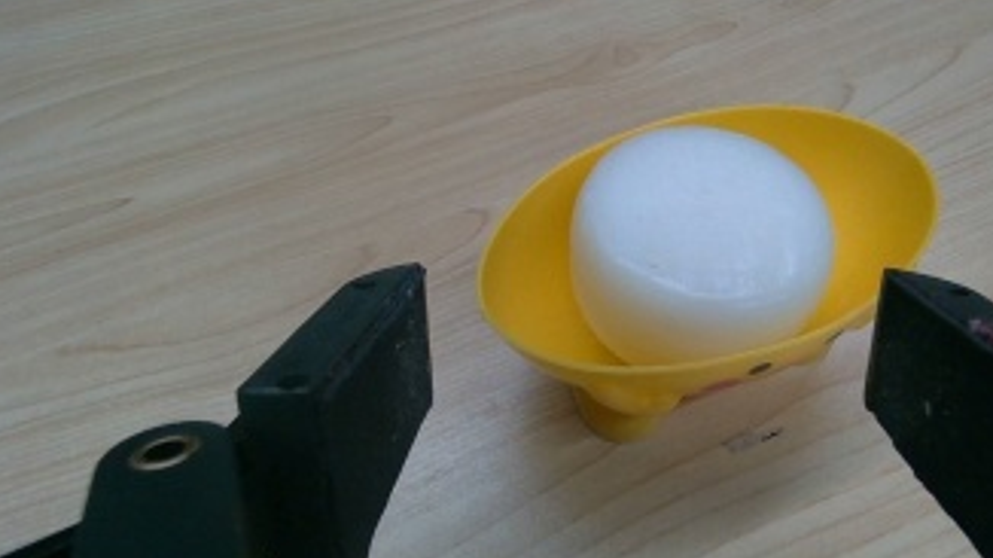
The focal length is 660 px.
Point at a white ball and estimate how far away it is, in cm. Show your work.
Location: (705, 242)
Edges: (573, 257), (830, 225)
Size in pixels = sqrt((830 - 573)^2 + (257 - 225)^2) = 259 px
Real size: about 6.4 cm
Distance from the camera = focal length * real size / size in pixels = 660 * 6.4 / 259 = 16.3 cm
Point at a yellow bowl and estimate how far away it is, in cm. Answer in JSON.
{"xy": [869, 172], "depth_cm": 19.3}
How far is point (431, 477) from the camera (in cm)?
18.6
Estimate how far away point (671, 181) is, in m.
0.16
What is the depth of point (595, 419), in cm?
19.1
